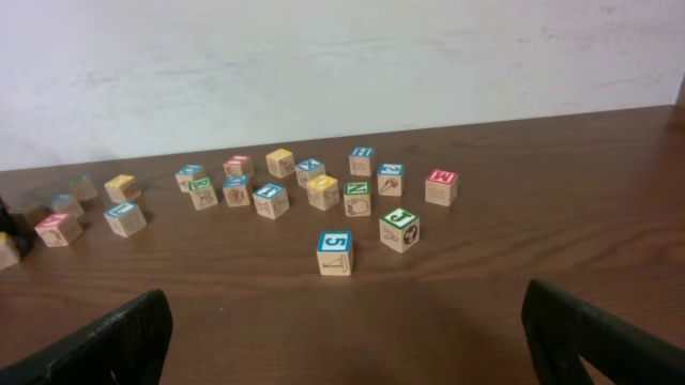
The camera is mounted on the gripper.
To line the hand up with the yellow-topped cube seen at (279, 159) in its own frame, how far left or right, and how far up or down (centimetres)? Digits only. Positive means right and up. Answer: (-8.7, -9.5)
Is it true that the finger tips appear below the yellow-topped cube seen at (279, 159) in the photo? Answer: yes
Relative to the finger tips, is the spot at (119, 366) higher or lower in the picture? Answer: lower
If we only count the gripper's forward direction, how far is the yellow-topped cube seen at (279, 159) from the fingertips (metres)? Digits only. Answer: 0.399
